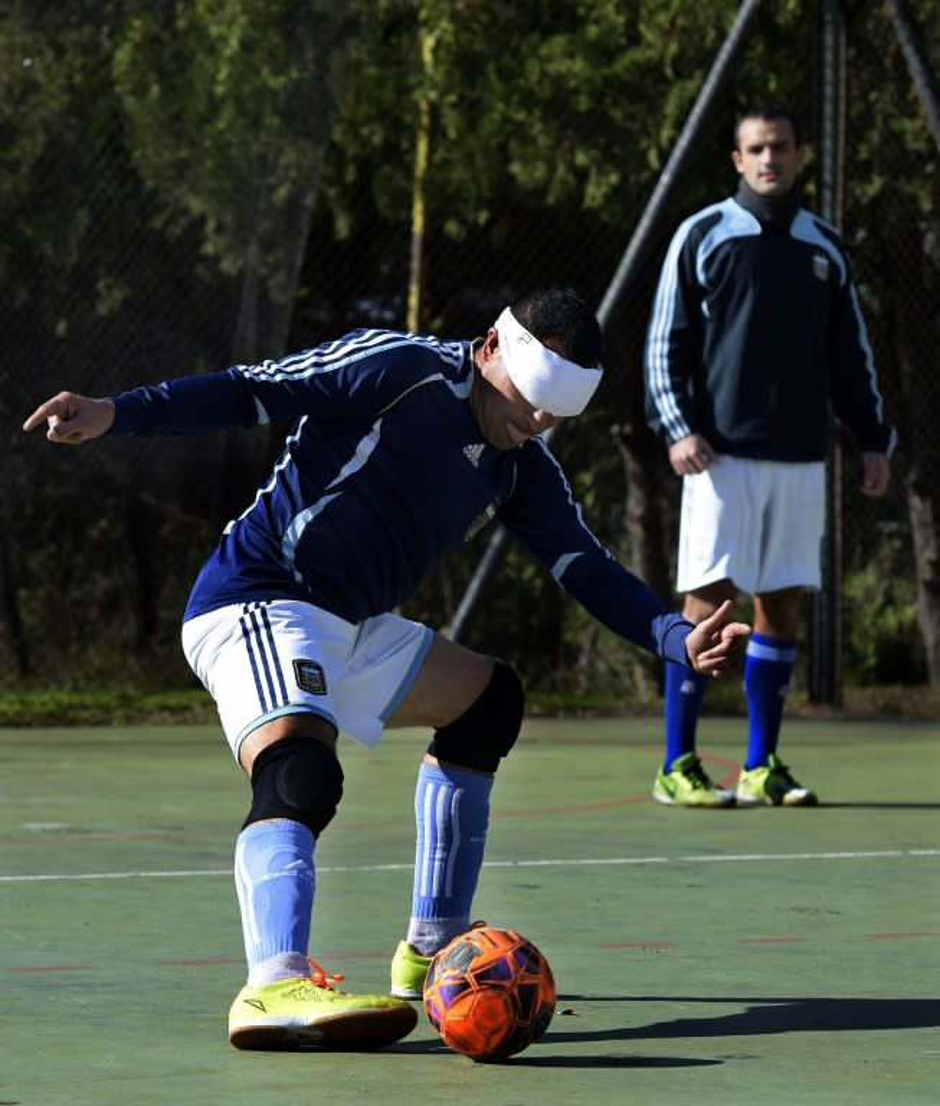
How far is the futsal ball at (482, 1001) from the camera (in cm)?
810.9
